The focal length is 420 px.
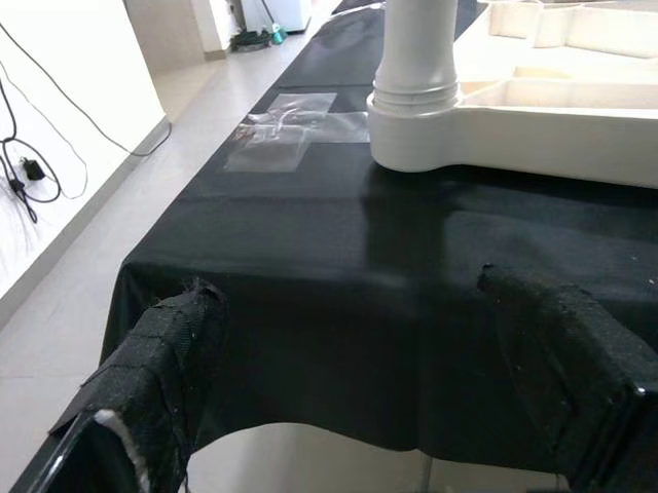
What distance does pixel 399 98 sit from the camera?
0.24m

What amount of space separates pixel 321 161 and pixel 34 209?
129.0 cm

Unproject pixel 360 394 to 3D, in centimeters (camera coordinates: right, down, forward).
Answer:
(1.4, 7.9, 23.1)

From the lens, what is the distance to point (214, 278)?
21.9 centimetres

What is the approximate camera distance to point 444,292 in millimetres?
196

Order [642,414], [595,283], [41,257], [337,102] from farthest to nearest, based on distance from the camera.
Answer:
[41,257]
[337,102]
[595,283]
[642,414]

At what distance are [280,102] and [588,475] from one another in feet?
1.32

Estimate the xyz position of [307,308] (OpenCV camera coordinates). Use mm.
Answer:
(-13, 29, 213)

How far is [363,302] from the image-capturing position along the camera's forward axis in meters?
0.21

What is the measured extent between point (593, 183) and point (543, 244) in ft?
0.23

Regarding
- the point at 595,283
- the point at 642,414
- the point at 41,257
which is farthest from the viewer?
the point at 41,257

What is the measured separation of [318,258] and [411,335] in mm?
61

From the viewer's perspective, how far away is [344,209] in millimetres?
254

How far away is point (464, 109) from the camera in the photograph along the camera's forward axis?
0.782ft

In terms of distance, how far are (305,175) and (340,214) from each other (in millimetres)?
58

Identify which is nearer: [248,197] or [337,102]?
[248,197]

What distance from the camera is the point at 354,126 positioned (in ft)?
1.14

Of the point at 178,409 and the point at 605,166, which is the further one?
the point at 605,166

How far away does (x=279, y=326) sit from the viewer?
0.724 ft

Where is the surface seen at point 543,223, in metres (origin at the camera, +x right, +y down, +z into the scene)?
(0.111, -0.015, 0.222)

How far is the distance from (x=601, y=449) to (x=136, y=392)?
0.07 m

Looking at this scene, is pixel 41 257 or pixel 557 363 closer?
pixel 557 363

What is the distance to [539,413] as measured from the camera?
3.13 inches
